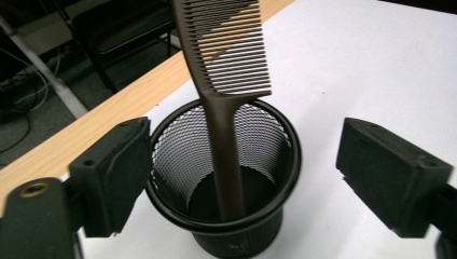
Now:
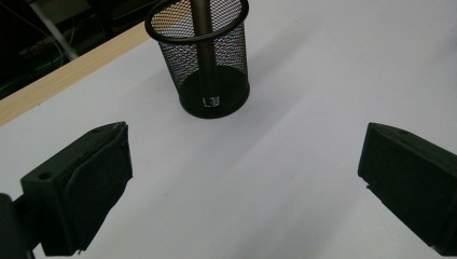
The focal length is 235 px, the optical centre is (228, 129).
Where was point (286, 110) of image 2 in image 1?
[339, 246]
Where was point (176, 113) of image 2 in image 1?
[188, 249]
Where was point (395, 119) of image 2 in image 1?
out of view
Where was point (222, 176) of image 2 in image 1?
out of view
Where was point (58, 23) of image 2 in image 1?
[42, 54]
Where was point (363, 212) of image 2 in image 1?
out of view
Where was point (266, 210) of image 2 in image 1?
out of view
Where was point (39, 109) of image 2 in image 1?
out of view
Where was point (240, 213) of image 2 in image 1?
out of view
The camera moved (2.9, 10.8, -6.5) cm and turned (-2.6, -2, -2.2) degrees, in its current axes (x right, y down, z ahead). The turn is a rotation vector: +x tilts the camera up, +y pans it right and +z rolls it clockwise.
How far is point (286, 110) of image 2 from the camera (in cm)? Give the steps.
In image 1: (339, 246)
Lens distortion: small
Corrected for the turn = (339, 246) rotated by (2.6, 2, 2.2) degrees = (342, 239)
Shift in y = 239 - 110 = 129 px
Pixels from centre = 239 - 129 = 110 px
Depth = (focal length * move down - pixels from centre * move ahead) / shift = (235 * 10.8 - 110 * (-6.5)) / 129 = (2538 - (-715)) / 129 = 3253 / 129 = 25.2 cm
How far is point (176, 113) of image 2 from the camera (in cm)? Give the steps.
In image 1: (188, 249)
Lens distortion: small
Corrected for the turn = (188, 249) rotated by (2.6, 2, 2.2) degrees = (193, 234)
Shift in y = 234 - 113 = 121 px
Pixels from centre = 234 - 129 = 105 px
Depth = (focal length * move down - pixels from centre * move ahead) / shift = (235 * 10.8 - 105 * (-6.5)) / 121 = (2538 - (-682.5)) / 121 = 3220.5 / 121 = 26.6 cm
